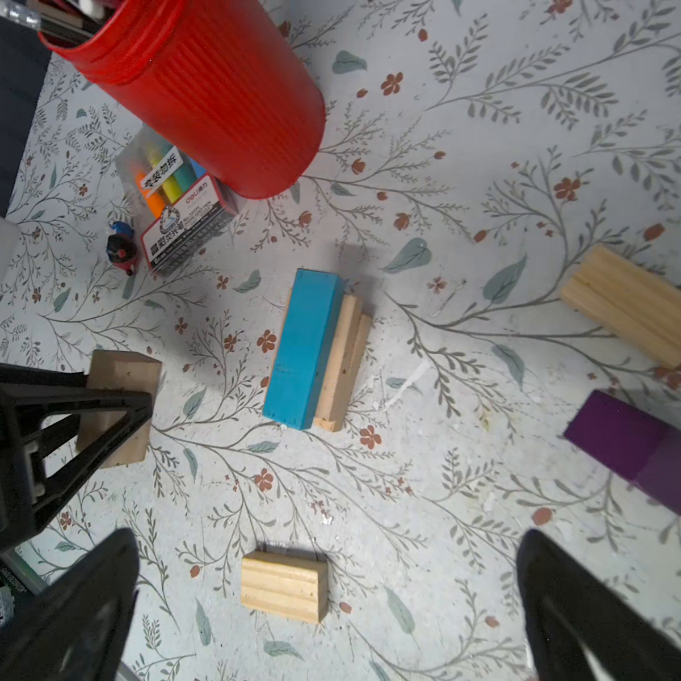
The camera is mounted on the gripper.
When the teal-blue block seen at (319,287) is moved to the purple block seen at (644,450), does it go right or left in the photo? -> Right
On screen, must the purple block seen at (644,450) move down or up to reach the teal-blue block seen at (319,287)? -> Up
